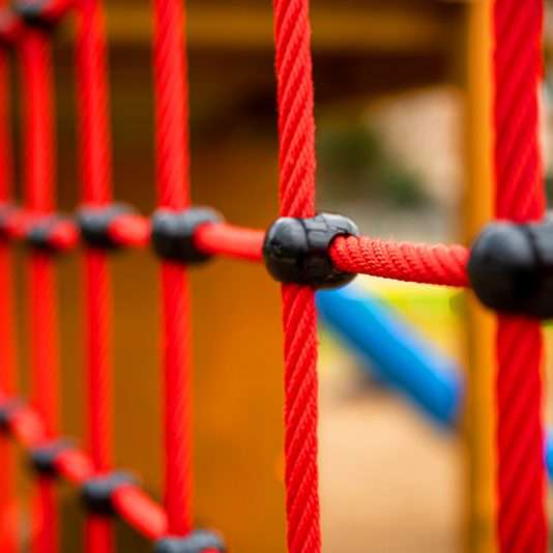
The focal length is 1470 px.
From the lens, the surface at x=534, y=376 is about 57.2 cm away.
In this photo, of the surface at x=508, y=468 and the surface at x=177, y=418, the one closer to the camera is the surface at x=508, y=468.
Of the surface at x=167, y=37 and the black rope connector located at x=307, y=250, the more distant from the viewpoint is the surface at x=167, y=37.
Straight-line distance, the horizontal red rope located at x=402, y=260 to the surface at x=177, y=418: 22.9 cm.
